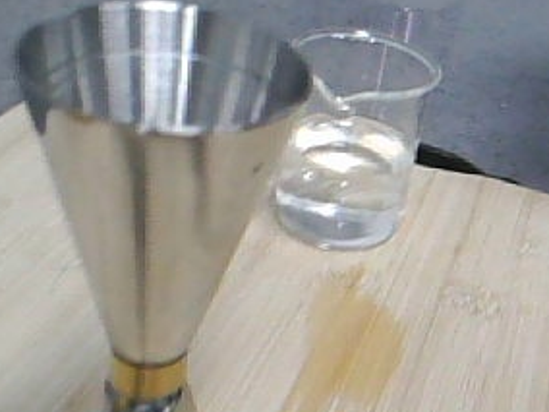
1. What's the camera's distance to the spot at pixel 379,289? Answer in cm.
30.6 centimetres.
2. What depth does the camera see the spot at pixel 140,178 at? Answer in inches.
6.0 inches.
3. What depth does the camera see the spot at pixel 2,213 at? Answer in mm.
318 millimetres.
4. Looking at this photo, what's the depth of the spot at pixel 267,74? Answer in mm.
171 millimetres.
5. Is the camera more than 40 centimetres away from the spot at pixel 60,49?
No.
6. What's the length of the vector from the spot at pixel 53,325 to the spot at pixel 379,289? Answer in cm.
10.0 centimetres.
